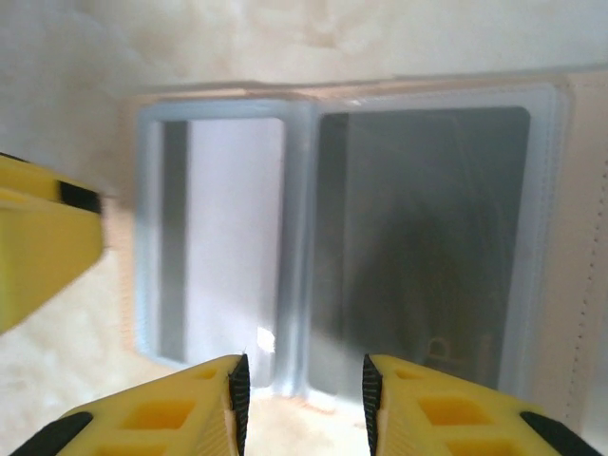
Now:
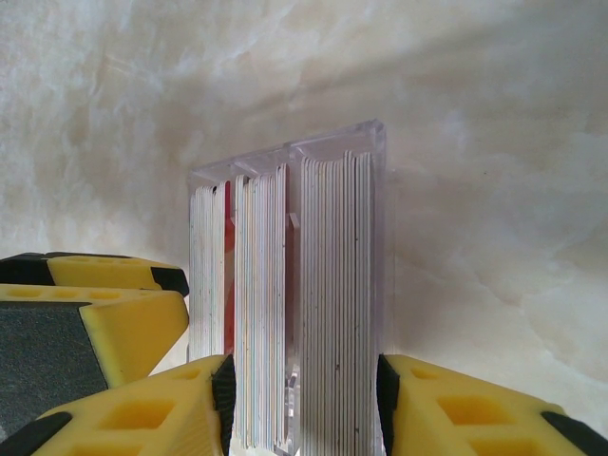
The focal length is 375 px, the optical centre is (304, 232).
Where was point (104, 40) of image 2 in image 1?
out of view
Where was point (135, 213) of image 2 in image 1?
out of view
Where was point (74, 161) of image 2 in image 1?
out of view
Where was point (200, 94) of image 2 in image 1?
out of view
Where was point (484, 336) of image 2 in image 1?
out of view
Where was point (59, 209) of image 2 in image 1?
out of view
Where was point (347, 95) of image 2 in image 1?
out of view
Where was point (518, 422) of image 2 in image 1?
on the gripper
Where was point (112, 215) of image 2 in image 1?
out of view
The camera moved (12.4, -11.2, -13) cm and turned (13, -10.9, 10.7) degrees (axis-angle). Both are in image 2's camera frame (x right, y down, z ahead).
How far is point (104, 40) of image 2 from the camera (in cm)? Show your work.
Same point in image 1: out of view, so can't triangulate
Depth by eye ~ 30.0 cm
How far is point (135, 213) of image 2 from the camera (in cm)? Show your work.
Same point in image 1: out of view, so can't triangulate
Depth by eye ~ 26.9 cm
